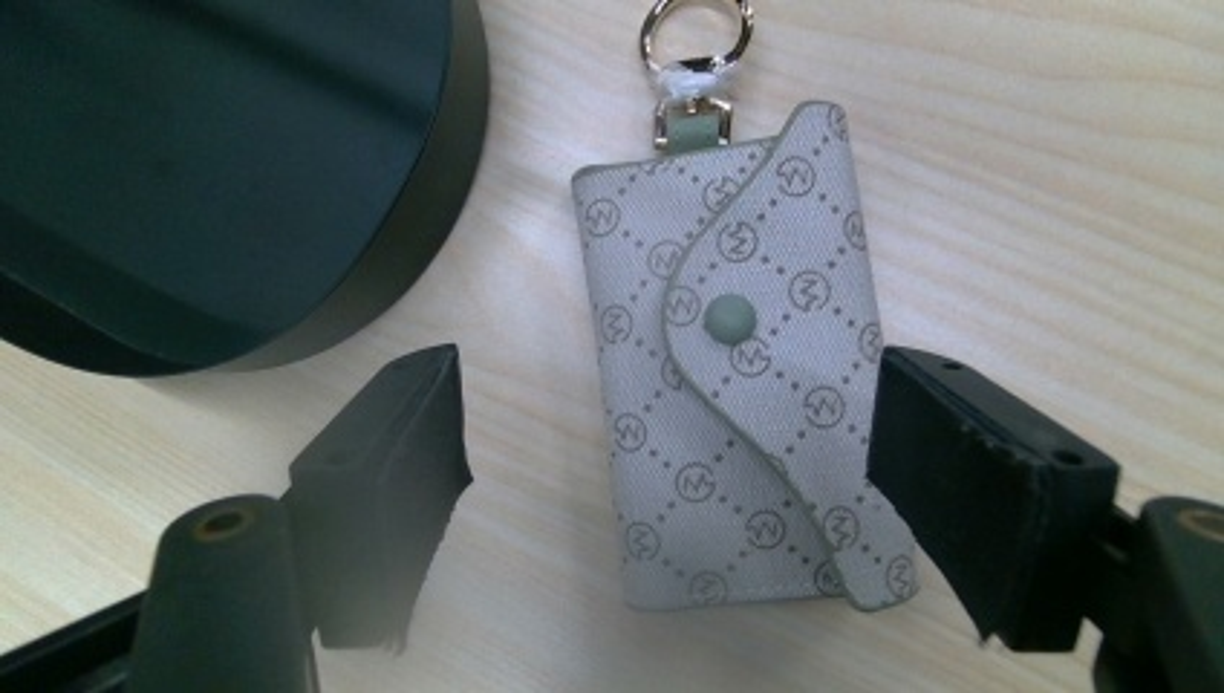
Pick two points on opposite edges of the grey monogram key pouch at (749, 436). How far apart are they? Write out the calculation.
Real size ≈ 9.9 cm
Edges: (705, 151), (774, 599)
Apparent size = sqrt((774 - 705)^2 + (599 - 151)^2) = 453 px
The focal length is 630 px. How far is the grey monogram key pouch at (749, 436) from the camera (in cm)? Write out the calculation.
Distance from the camera = focal length * real size / apparent size = 630 * 9.9 / 453 = 13.8 cm
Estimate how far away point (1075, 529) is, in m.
0.06
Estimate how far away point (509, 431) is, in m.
0.16
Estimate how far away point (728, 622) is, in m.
0.15
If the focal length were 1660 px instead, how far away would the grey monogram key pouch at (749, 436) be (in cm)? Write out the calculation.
Distance from the camera = focal length * real size / apparent size = 1660 * 9.9 / 453 = 36.3 cm
